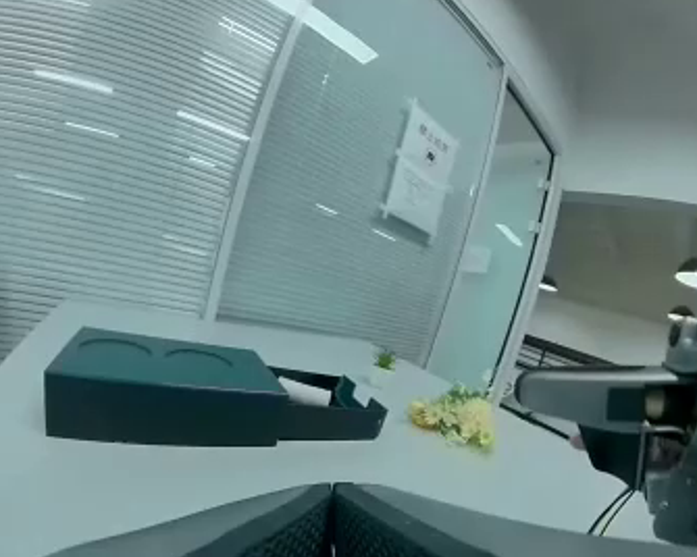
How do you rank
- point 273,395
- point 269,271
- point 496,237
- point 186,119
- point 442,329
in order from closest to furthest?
point 273,395 < point 186,119 < point 269,271 < point 442,329 < point 496,237

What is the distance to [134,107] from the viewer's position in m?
0.700

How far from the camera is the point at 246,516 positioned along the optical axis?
2.73 inches

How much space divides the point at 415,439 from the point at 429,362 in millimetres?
1206

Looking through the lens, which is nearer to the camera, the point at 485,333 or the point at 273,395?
the point at 273,395

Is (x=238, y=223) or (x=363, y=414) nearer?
(x=363, y=414)

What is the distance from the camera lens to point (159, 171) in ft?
2.512

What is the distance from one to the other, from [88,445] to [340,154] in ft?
3.599

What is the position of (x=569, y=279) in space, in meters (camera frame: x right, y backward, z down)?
(2.401, -3.088, -0.062)

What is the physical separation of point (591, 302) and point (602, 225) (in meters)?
0.831

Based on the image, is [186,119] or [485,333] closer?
[186,119]

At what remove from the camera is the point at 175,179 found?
0.796 m

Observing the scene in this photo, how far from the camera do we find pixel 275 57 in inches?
35.80

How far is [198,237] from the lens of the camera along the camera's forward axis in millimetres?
852

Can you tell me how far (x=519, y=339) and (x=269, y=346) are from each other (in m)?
2.137

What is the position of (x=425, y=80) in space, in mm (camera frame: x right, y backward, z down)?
(342, -1313, -893)

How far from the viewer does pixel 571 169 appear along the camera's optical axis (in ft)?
7.995

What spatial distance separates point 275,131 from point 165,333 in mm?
697

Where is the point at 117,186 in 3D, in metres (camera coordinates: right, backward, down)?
(-0.591, -0.704, -0.263)

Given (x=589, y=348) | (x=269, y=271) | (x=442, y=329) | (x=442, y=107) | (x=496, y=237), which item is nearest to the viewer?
(x=269, y=271)

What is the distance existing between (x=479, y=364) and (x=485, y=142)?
141.9 centimetres

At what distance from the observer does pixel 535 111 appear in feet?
6.311

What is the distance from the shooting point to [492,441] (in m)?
0.475
